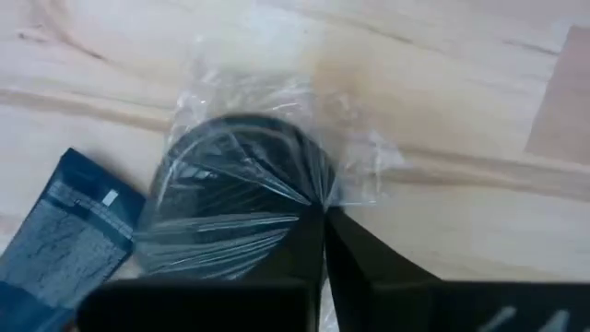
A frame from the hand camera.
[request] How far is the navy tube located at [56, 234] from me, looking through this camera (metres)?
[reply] It's about 0.117m away.
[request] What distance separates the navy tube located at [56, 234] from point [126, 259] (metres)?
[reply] Looks like 0.028m.
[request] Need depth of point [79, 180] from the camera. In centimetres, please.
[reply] It's about 11.7cm away.
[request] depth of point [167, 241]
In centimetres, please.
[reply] Looks like 12.0cm.
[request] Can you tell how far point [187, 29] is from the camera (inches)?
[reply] 4.3in.
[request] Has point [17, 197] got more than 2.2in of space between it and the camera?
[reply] Yes
